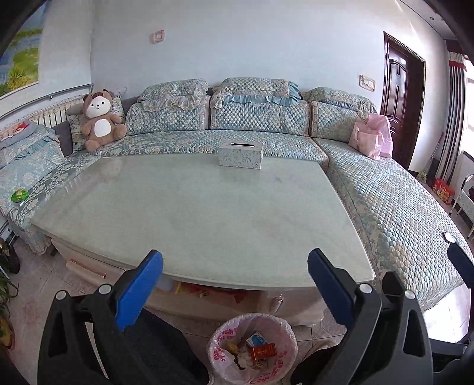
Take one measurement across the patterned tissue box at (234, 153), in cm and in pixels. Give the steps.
Physical size: about 19.1 cm
Endpoints: (218, 152), (262, 156)
Apparent size = sqrt((262 - 218)^2 + (156 - 152)^2) = 44 px
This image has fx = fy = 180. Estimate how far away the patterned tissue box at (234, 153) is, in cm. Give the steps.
Depth = focal length * physical size / apparent size = 180 * 19.1 / 44 = 78.1 cm
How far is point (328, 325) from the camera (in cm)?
59.2
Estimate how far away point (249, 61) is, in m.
1.513
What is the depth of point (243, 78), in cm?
151.7
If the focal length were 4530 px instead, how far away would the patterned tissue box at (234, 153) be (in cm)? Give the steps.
Depth = focal length * physical size / apparent size = 4530 * 19.1 / 44 = 1966.4 cm
